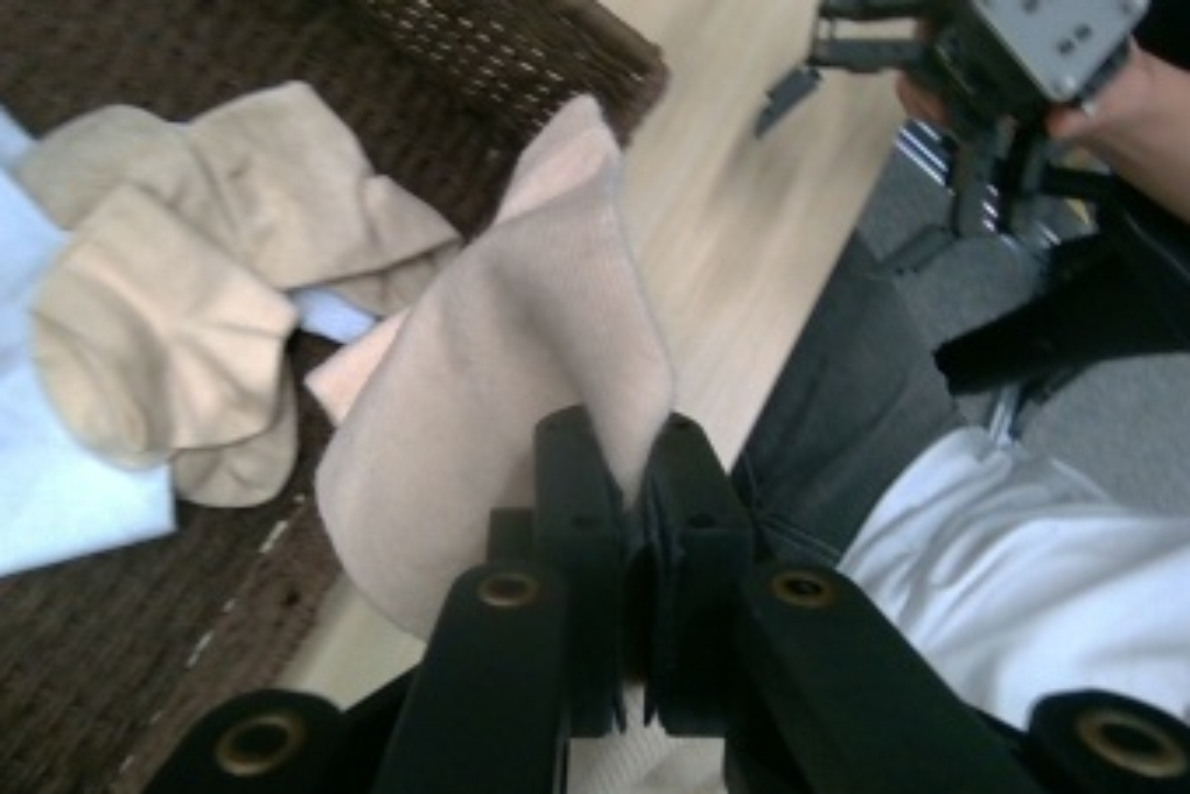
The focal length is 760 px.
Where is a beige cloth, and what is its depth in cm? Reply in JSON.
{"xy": [225, 208], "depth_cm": 31.0}
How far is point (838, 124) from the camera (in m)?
0.465
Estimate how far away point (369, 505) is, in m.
0.142
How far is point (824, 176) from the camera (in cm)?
45.9
